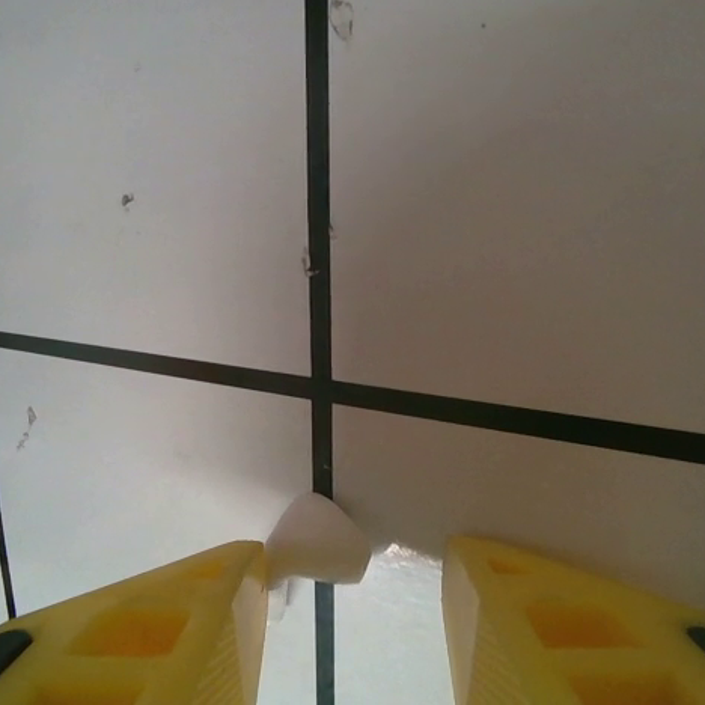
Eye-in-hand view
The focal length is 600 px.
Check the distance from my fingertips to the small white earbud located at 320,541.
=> 0.4in
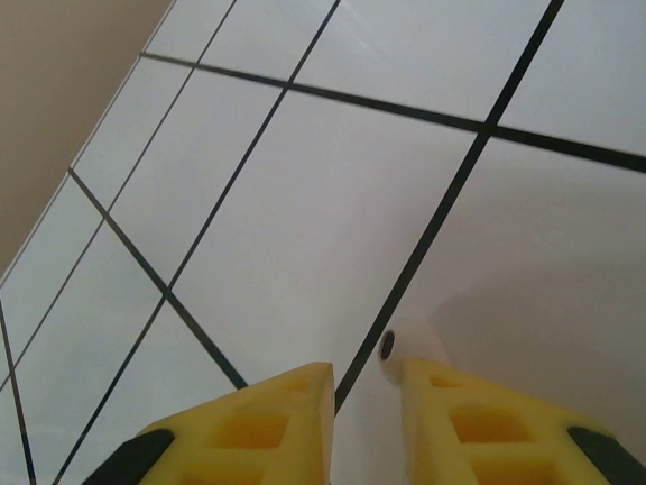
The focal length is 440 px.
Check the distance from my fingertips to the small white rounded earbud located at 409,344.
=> 0.8in
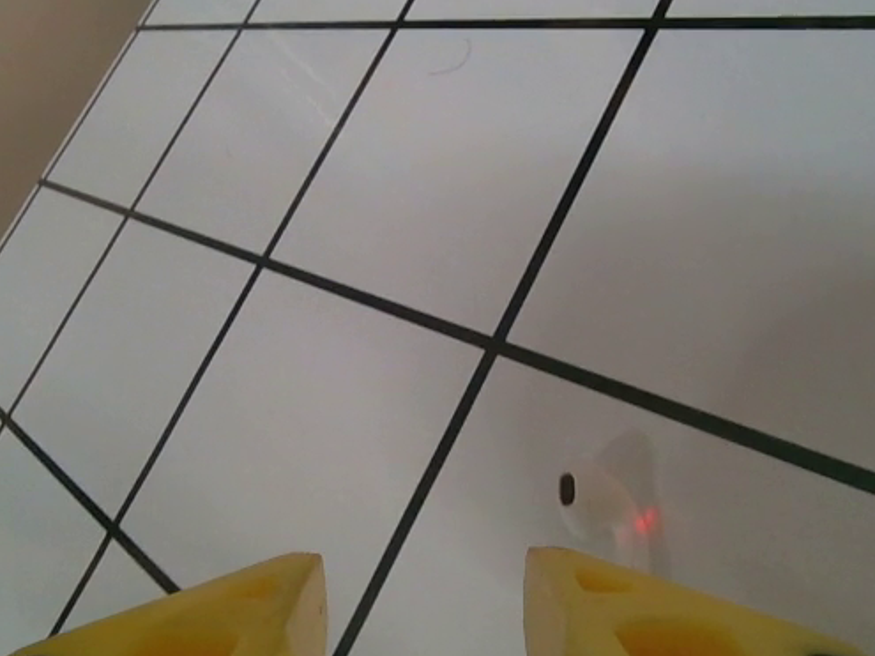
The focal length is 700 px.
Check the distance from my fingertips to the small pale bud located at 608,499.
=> 2.6in
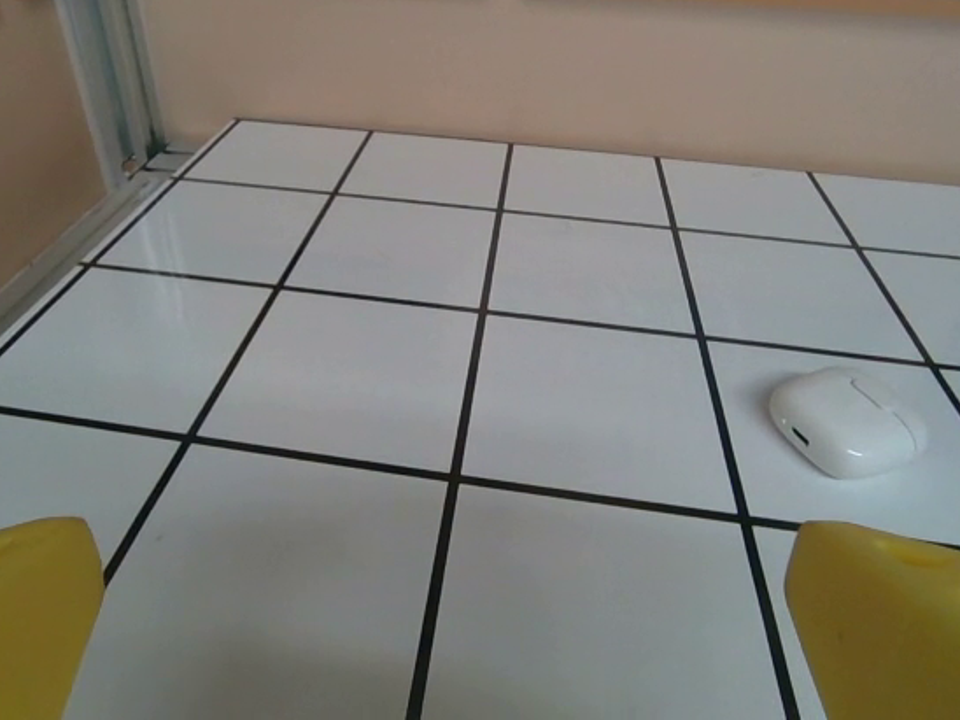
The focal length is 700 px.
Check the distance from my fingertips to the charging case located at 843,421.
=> 8.6in
